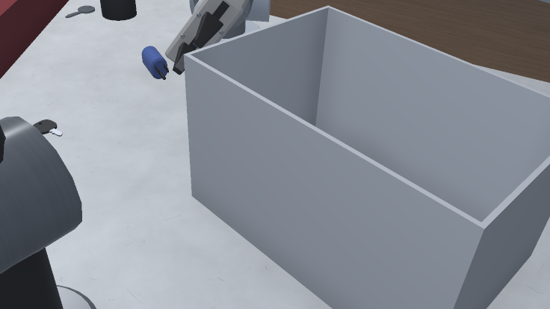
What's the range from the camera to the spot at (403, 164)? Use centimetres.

approximately 61.0 cm

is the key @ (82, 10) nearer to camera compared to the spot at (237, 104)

no

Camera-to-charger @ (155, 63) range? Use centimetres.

approximately 77.1 cm

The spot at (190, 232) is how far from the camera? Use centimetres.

approximately 54.3 cm

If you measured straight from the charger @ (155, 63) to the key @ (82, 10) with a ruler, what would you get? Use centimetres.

approximately 29.0 cm

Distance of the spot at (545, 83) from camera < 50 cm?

no

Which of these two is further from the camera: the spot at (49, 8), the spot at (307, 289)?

the spot at (49, 8)

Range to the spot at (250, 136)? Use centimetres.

approximately 46.1 cm

